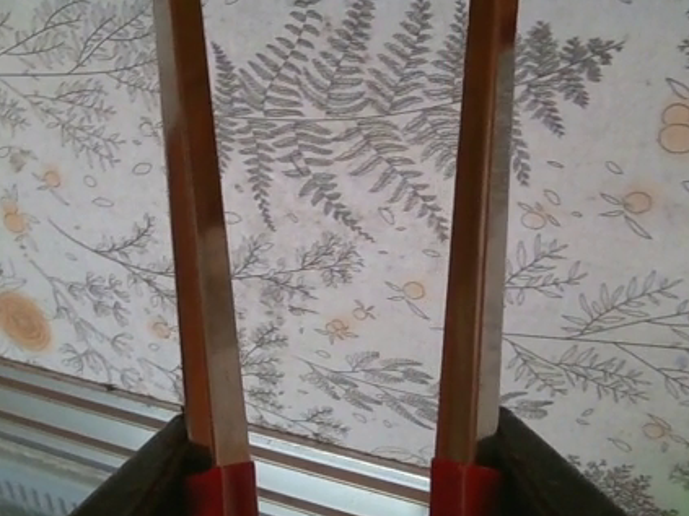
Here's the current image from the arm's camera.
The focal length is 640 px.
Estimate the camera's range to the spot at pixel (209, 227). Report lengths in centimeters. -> Somewhere near 9.1 cm.
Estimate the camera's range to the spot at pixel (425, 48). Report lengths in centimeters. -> Somewhere near 20.8 cm.
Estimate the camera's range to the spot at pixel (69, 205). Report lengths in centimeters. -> Somewhere near 29.6 cm.
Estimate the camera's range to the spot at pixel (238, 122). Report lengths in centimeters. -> Somewhere near 24.4 cm.
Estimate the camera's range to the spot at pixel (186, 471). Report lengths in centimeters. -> Somewhere near 7.9 cm.
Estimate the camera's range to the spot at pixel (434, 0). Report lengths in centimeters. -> Somewhere near 20.0 cm.
